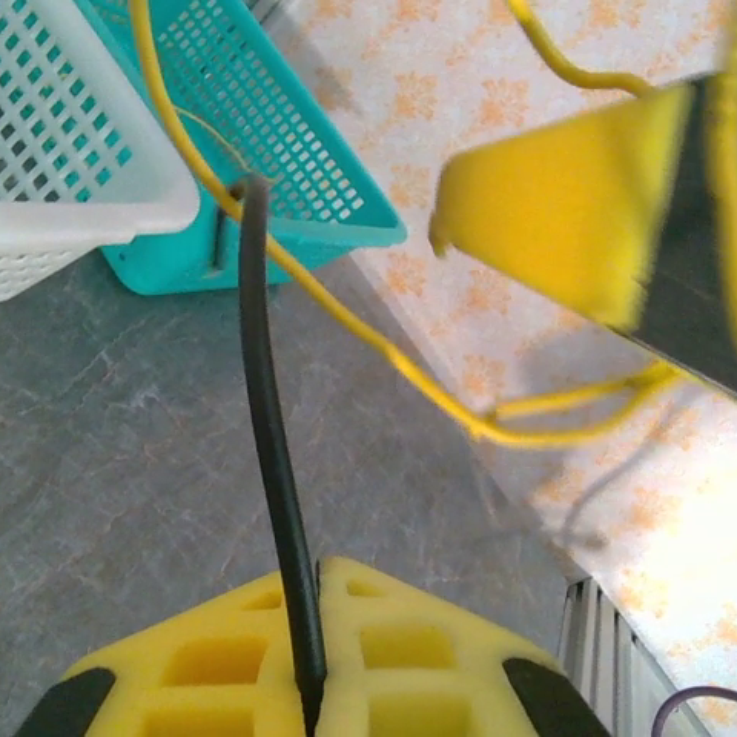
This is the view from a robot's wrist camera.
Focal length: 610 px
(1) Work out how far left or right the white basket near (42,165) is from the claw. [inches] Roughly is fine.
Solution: Left by 5 in.
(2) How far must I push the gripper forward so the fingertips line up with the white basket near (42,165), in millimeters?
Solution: Around 230 mm.
